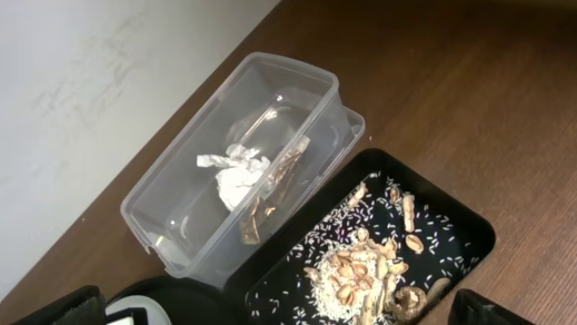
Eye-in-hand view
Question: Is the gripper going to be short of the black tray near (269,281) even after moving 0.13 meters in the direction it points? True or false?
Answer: true

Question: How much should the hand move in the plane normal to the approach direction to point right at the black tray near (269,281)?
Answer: 0.009 meters to the left and 0.249 meters down

